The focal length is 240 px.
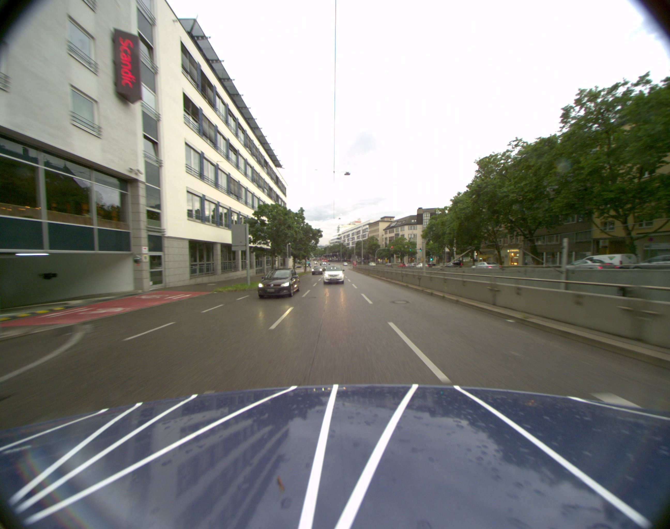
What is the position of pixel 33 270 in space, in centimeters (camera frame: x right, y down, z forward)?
(-1725, 16, 1339)

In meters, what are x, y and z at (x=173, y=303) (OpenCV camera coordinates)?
(-7.26, 1.64, 10.50)

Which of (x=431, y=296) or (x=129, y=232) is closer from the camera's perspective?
(x=431, y=296)

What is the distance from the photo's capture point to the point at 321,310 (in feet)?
29.0

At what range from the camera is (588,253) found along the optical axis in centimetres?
3521

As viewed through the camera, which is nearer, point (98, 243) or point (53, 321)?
point (53, 321)

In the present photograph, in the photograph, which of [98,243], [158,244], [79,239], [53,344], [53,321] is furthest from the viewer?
[158,244]

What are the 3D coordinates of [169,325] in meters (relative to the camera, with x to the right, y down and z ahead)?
(-4.91, 1.73, 6.95)

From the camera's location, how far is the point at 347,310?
28.5 ft

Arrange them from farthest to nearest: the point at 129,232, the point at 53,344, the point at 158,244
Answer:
the point at 158,244
the point at 129,232
the point at 53,344

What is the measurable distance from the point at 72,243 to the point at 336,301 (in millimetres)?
11820

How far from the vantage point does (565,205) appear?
24418 mm

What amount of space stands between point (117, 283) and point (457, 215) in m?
49.8

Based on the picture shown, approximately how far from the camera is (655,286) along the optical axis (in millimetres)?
10137

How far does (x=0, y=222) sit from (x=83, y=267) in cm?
632

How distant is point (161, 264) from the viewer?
583 inches

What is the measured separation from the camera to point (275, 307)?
378 inches

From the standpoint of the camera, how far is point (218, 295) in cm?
1357

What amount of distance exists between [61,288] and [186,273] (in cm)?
611

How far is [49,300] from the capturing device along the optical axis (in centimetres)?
1351

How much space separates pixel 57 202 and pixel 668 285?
1268 inches

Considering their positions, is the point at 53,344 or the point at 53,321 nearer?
the point at 53,344

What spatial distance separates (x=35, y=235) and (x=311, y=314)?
36.2 feet
